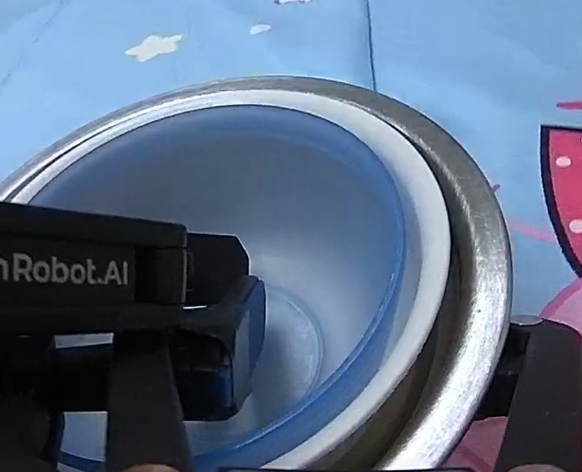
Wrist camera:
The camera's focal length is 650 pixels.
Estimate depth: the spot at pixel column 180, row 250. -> 98 mm
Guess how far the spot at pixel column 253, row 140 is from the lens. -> 160 mm
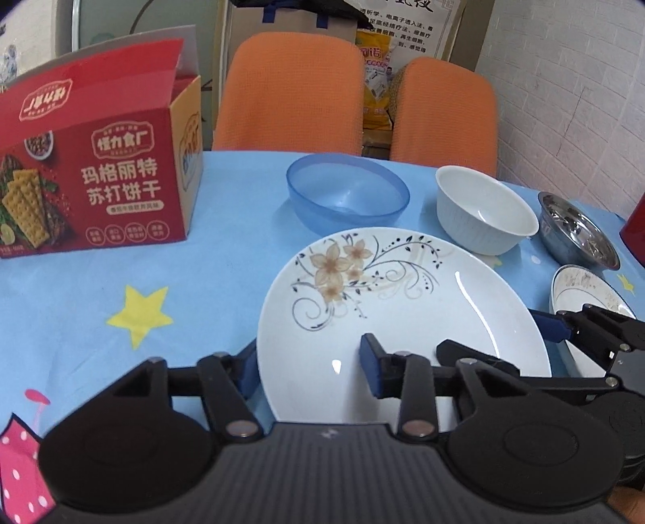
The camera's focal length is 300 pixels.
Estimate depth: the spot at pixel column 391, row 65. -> 1026 mm
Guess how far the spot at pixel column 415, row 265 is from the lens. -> 202 mm
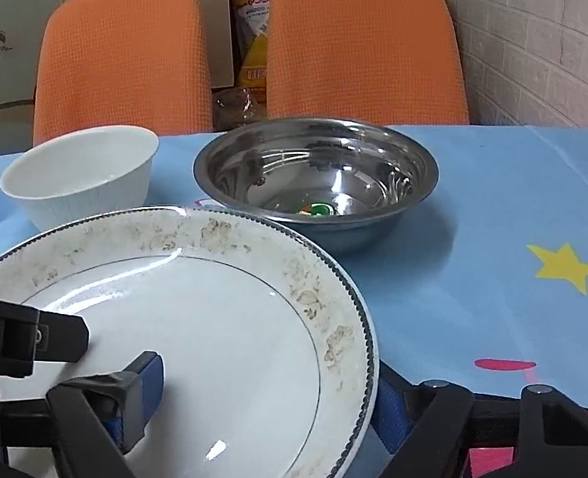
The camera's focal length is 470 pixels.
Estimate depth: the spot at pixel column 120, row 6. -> 765 mm
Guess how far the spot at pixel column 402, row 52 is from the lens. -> 821 mm
